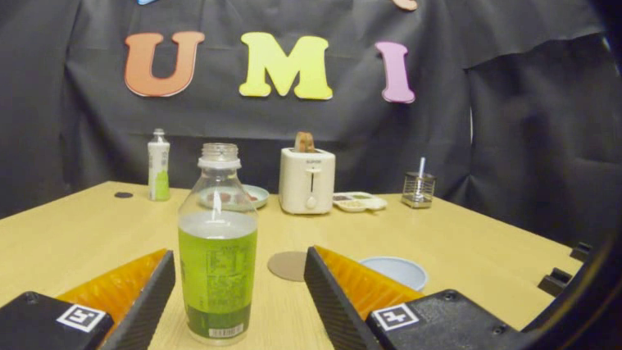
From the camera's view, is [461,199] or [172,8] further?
[461,199]

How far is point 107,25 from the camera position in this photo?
624 mm

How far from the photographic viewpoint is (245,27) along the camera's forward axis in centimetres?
81.6

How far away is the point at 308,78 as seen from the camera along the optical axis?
35.22 inches

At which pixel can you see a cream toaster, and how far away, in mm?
[306,179], 619 mm

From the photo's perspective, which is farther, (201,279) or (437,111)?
(437,111)

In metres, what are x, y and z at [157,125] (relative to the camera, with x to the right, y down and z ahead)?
(-0.520, -0.189, 0.781)

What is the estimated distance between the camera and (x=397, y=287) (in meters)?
0.106

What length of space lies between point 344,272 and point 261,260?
10.92 inches

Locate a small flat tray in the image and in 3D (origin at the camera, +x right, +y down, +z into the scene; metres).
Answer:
[359,202], at (0.138, 0.087, 0.731)

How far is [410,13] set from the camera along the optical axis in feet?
3.155

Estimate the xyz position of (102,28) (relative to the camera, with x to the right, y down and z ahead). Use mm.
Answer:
(-762, -647, 615)

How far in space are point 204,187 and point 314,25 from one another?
980 millimetres

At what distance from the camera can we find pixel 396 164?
1.013m

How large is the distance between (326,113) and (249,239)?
2.663ft

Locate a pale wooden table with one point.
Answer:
(55,241)

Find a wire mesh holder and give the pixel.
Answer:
(417, 189)

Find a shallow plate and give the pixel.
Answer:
[258, 195]

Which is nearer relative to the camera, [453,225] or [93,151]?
[453,225]

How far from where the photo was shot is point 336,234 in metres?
0.511

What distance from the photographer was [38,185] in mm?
530

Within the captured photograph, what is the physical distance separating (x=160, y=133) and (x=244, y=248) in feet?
1.904
